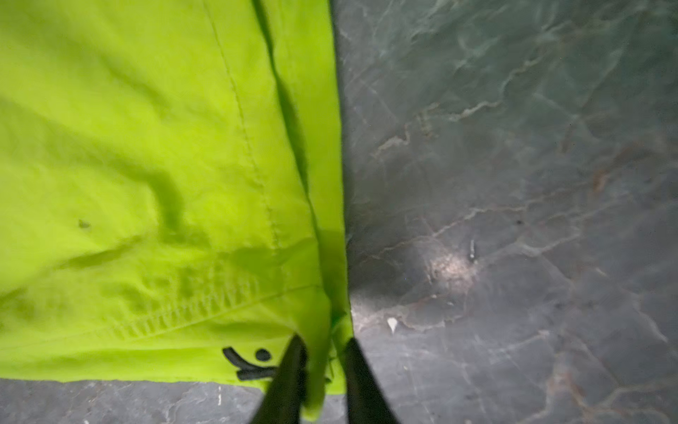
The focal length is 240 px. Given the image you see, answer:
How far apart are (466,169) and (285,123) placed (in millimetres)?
77

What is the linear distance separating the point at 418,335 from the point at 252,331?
80 millimetres

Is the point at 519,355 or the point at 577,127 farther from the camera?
the point at 519,355

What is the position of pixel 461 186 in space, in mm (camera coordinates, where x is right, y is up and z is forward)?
(56, 10, 98)

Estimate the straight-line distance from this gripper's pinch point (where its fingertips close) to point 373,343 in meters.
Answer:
0.04

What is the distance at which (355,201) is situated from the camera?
0.354 ft

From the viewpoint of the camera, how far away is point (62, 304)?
135 mm

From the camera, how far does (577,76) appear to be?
0.08 m

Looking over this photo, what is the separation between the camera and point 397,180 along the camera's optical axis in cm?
10.2

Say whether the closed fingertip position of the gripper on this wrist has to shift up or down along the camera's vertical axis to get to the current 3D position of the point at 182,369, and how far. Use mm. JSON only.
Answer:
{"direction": "down", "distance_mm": 33}

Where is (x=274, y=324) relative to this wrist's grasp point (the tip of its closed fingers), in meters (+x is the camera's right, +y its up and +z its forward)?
(-0.022, 0.001, 0.018)

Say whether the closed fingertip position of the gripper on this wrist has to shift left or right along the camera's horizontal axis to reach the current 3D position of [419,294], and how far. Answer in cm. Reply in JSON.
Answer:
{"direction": "right", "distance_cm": 4.5}

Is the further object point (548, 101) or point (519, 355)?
point (519, 355)

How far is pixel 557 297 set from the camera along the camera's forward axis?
9.8 cm

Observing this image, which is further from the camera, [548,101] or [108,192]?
[108,192]

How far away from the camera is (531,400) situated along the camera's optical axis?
0.359ft

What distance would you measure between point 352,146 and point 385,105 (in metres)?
0.02

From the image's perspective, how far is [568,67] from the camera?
0.272 ft

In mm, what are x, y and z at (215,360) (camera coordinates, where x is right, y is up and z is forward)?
(-58, -74, 127)

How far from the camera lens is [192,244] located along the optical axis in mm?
116

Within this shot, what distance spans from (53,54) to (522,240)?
0.22 meters

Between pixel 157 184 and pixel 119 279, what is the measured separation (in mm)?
56

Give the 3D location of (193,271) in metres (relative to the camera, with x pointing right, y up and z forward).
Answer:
(-0.065, -0.027, 0.118)

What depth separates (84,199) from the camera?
0.392 feet
